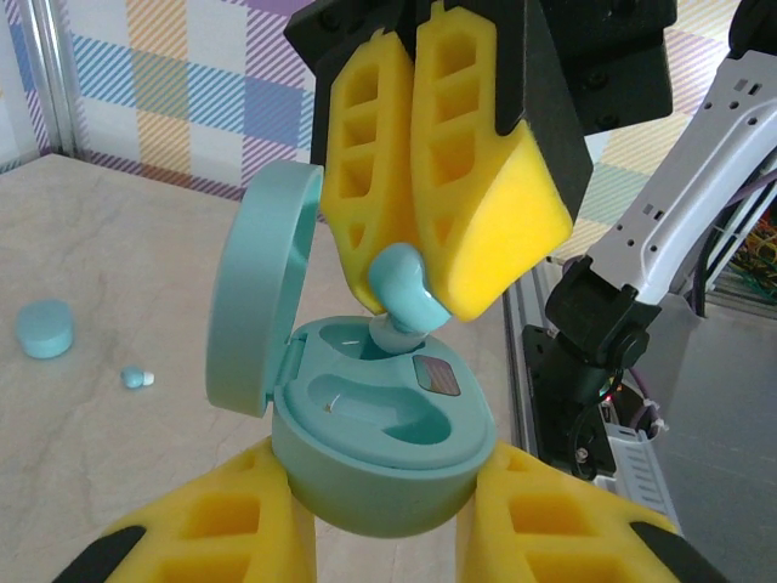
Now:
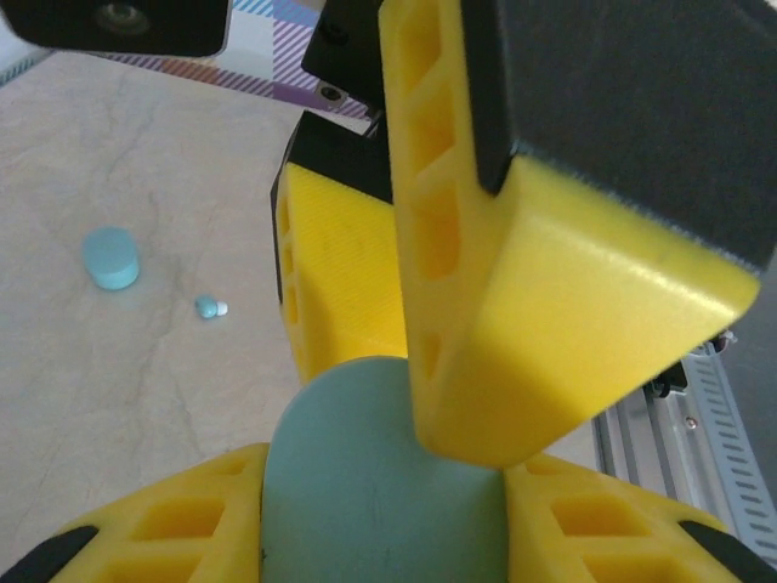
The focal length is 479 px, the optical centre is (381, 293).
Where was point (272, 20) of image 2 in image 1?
[242, 135]
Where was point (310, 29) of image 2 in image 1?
[275, 144]
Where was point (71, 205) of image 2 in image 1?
[20, 281]
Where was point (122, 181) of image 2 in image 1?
[76, 263]
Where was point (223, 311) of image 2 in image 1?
[149, 382]
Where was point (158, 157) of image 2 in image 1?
[117, 244]
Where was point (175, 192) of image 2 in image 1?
[126, 274]
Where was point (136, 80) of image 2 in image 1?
[112, 181]
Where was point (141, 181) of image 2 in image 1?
[95, 263]
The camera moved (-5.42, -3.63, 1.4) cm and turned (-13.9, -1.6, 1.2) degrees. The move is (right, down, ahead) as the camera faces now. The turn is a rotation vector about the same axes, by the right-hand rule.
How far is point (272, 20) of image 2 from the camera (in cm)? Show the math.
In image 1: (242, 135)
Lens distortion: small
With the camera's turn undone = (242, 135) rotated by (13.9, 1.6, -1.2) degrees = (236, -3)
Parallax in x = 236 - 272 = -36 px
Pixels from centre = 236 - 381 = -145 px
Depth = (focal length · move right - pixels from centre · move ahead) / parallax = (479 · (-5.42) - (-145) · 1.4) / (-36) = (-2596.18 - (-203)) / (-36) = -2393.18 / (-36) = 66.5 cm
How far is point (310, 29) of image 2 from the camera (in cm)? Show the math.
In image 1: (275, 144)
Lens distortion: small
With the camera's turn undone = (275, 144) rotated by (13.9, 1.6, -1.2) degrees = (273, 7)
Parallax in x = 273 - 310 = -37 px
Pixels from centre = 273 - 381 = -108 px
Depth = (focal length · move right - pixels from centre · move ahead) / parallax = (479 · (-5.42) - (-108) · 1.4) / (-37) = (-2596.18 - (-151.2)) / (-37) = -2444.98 / (-37) = 66.1 cm
